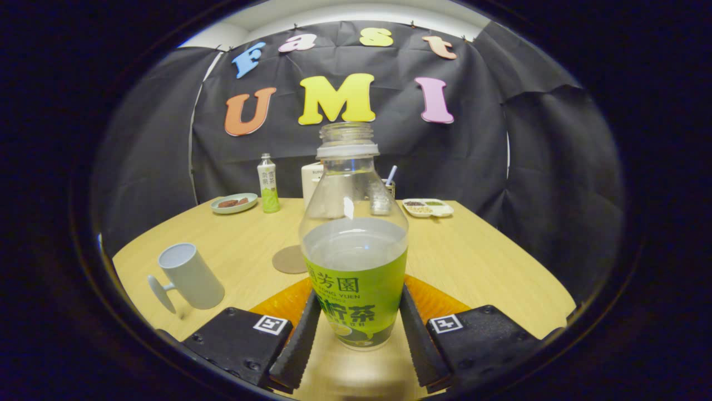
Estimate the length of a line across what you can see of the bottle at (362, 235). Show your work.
Actual size ≈ 5.8 cm
Edges: (299, 234), (406, 237)
Size in the image = √((406 − 299)² + (237 − 234)²) = 107 px
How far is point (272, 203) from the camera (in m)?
0.533
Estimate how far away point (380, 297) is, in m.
0.091
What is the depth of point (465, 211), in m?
0.543
